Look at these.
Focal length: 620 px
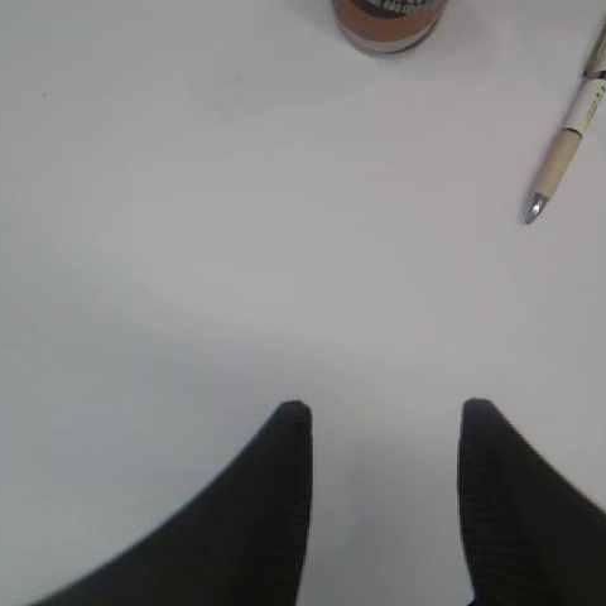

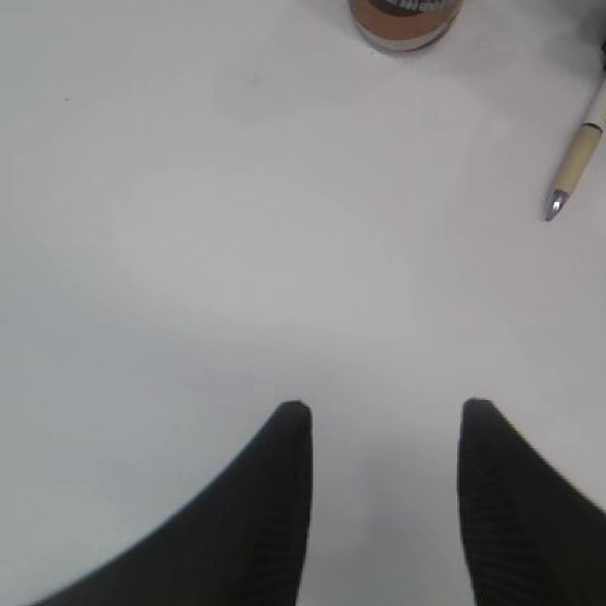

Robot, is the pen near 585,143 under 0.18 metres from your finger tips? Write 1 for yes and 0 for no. 0
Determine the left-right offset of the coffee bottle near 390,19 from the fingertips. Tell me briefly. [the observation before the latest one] 0.003 metres right, more or less.
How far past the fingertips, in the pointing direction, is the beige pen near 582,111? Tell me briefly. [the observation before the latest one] About 0.245 metres, forward only.
